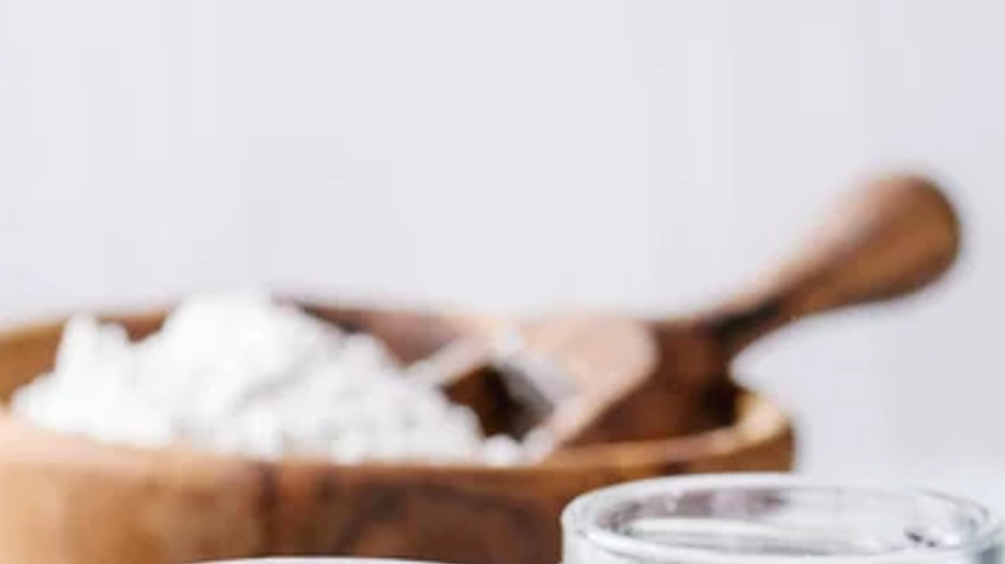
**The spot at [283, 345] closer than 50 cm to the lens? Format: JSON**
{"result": false}

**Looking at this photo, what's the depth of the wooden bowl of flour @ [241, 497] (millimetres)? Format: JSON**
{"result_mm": 795}

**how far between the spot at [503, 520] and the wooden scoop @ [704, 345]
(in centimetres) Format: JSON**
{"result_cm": 13.0}

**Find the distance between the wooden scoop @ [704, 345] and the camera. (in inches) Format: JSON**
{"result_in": 35.6}

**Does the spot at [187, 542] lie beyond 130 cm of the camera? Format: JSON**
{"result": false}

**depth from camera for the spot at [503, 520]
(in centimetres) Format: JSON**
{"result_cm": 78.9}

